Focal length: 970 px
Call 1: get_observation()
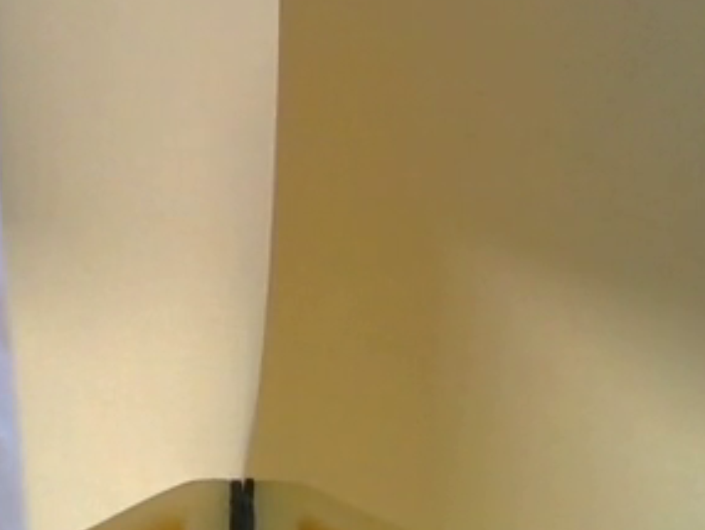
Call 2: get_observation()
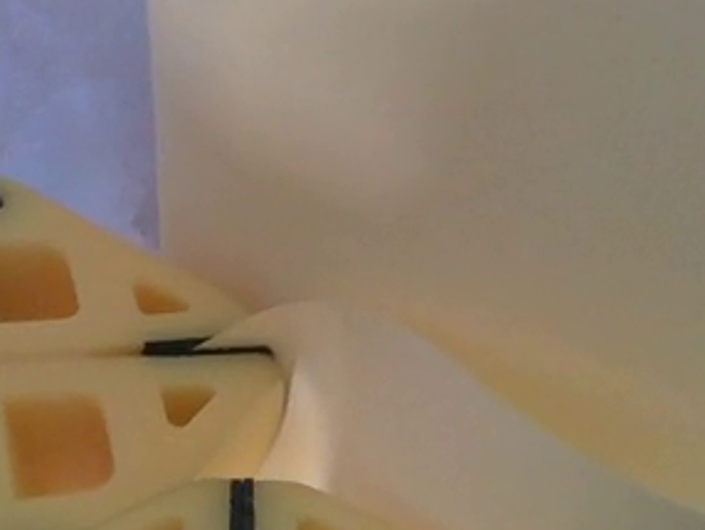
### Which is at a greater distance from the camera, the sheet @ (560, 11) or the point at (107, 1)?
point at (107, 1)

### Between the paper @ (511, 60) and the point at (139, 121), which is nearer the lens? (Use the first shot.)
paper @ (511, 60)

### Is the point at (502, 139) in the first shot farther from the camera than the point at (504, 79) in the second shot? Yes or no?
yes

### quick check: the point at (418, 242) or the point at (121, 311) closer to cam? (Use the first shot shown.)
point at (418, 242)

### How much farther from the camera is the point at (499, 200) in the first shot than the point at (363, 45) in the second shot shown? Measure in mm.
28

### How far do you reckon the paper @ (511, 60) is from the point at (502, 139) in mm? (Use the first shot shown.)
10

